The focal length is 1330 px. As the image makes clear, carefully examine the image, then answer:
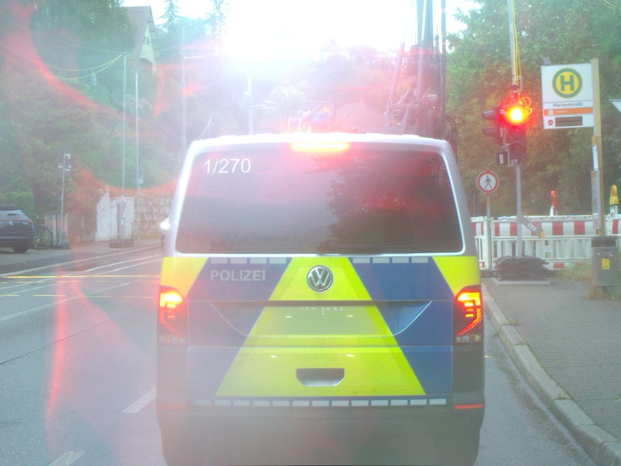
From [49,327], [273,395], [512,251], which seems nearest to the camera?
[273,395]

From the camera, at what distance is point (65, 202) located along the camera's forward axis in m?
42.5

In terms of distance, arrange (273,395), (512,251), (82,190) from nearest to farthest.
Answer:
1. (273,395)
2. (512,251)
3. (82,190)

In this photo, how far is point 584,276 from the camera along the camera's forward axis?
23.2 meters

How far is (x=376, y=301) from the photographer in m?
7.00

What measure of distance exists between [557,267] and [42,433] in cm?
1619

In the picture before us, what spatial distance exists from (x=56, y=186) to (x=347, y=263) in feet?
120

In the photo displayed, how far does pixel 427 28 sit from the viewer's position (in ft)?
188

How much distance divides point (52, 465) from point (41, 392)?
3083 mm

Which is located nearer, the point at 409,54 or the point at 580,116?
the point at 580,116

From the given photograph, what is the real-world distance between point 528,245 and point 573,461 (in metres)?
14.6

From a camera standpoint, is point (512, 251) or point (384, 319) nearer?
point (384, 319)

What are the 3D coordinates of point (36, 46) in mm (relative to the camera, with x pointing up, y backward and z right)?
(6732, -48288, -9933)

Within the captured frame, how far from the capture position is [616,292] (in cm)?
1890

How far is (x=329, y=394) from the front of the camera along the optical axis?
6966mm

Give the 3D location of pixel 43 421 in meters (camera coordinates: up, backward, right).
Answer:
(-1.36, -9.71, -1.94)

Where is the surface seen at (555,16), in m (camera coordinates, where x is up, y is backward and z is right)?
(5.24, -32.44, 5.99)

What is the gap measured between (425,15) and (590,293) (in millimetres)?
38862

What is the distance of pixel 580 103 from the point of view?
62.5ft

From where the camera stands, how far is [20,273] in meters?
28.0

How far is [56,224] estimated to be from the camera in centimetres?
4009

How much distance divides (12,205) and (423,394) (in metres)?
31.4

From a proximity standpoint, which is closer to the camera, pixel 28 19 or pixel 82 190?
pixel 82 190
